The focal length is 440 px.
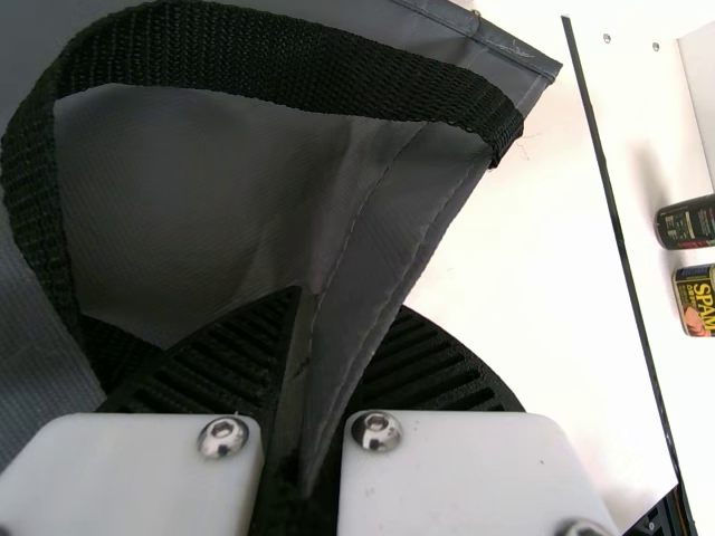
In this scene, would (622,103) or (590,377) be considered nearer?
(590,377)

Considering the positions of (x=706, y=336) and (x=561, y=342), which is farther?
(x=706, y=336)

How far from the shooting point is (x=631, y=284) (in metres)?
0.532

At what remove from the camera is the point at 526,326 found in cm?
42.9

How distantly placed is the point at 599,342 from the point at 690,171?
14.20 inches

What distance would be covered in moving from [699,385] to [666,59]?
47.9cm

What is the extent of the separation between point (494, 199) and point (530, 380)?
0.180 meters

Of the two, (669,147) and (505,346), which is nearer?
(505,346)

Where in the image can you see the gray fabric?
(380, 279)

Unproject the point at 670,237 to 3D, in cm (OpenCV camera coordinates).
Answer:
(41.0, -3.1, 56.3)

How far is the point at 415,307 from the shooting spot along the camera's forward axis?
14.31 inches

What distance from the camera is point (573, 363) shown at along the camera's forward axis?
0.459m

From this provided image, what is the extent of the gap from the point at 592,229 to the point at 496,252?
0.540 ft

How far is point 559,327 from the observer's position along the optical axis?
0.454 m

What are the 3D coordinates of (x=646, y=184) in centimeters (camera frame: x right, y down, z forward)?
(38.8, -10.2, 57.9)

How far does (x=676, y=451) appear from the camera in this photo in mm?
536

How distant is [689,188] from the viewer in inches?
25.17

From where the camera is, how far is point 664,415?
53.4 centimetres
